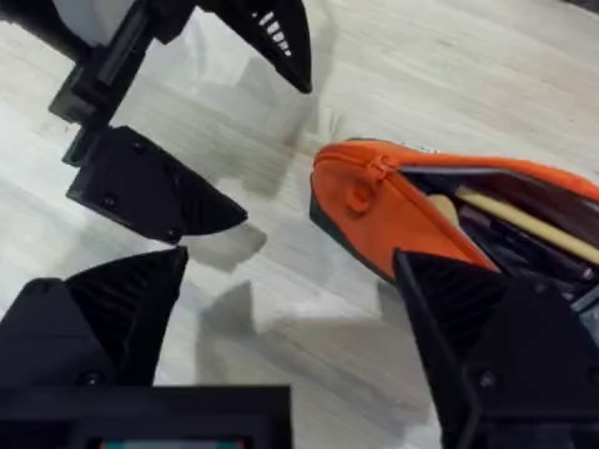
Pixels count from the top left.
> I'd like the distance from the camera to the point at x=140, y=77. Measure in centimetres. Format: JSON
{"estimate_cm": 40.5}
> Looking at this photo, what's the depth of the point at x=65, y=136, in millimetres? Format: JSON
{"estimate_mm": 394}
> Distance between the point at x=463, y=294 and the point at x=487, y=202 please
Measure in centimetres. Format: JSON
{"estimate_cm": 19.8}
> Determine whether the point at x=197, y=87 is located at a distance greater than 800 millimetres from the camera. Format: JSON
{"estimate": false}
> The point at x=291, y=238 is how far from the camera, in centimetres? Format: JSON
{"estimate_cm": 36.7}
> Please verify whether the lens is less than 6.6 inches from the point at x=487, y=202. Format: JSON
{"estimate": false}
